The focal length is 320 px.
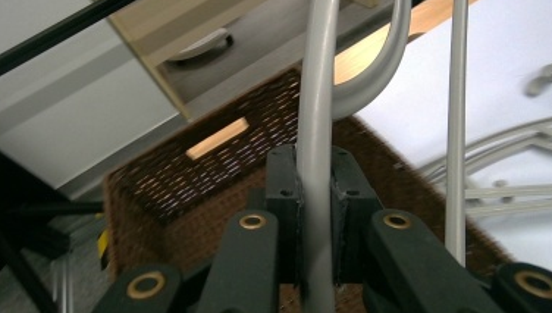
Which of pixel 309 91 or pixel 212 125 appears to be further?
pixel 212 125

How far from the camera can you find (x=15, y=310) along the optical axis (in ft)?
3.847

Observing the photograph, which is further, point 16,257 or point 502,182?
point 16,257

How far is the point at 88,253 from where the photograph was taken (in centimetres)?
125.5

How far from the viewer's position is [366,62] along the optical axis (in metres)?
0.548

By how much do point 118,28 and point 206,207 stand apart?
3.670 feet

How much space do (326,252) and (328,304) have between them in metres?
0.013

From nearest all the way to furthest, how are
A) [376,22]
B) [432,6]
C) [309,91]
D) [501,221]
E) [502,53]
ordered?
[309,91] → [501,221] → [502,53] → [432,6] → [376,22]

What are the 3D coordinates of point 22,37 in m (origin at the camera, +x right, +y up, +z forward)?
(-0.859, 0.403, 1.064)

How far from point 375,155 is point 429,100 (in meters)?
0.198

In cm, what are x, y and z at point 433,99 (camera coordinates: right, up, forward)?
(21.4, 7.8, 43.1)

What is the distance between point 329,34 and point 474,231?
18.5 centimetres

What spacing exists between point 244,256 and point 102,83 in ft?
4.736

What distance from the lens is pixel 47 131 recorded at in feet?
4.252

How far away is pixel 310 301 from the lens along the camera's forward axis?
0.080 metres

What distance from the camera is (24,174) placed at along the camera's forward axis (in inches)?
45.15

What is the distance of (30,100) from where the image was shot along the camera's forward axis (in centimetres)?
119.9

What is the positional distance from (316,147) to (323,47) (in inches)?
1.11

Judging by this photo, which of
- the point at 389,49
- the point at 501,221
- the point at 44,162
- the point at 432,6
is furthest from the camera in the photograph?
the point at 44,162

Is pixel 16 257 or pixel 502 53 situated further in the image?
pixel 16 257

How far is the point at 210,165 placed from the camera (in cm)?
41.7

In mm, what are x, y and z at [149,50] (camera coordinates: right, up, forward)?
(-541, 450, 1344)

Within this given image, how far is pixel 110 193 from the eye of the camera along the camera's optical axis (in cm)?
34.6
